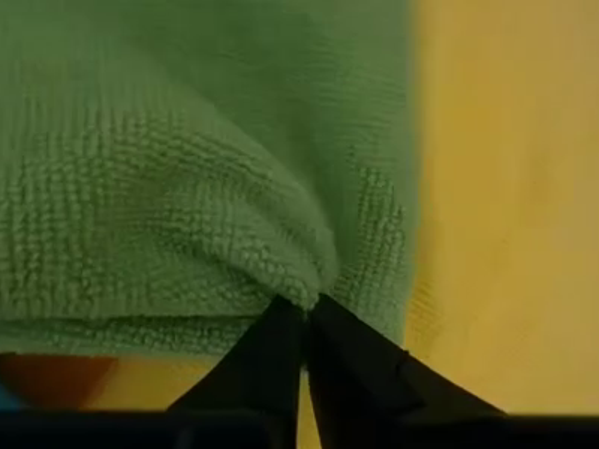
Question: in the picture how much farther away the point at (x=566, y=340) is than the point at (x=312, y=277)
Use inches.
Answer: ~2.7 in

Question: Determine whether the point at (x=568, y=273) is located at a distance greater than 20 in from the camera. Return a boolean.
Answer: false

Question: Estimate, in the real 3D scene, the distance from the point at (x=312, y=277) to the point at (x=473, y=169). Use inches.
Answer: ~3.0 in

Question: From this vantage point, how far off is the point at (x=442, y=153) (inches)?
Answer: ~5.9 in

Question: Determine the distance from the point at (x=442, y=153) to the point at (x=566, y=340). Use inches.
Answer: ~3.3 in

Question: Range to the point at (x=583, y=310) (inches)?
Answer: ~7.0 in

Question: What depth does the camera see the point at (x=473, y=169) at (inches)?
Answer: ~6.1 in

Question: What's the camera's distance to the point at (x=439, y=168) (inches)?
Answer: ~5.9 in

